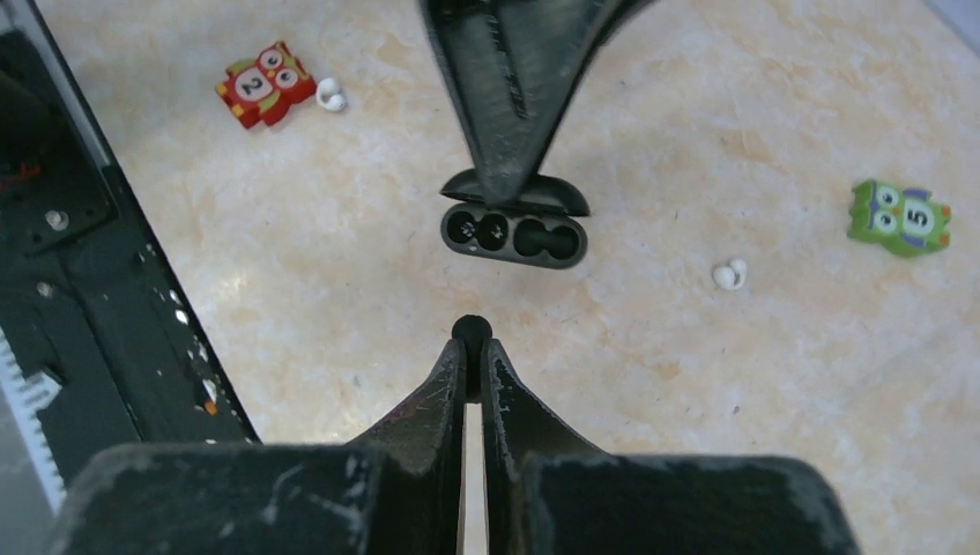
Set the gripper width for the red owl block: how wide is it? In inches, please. Something like 2.7 in.
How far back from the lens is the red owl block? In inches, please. Depth: 15.9 in.
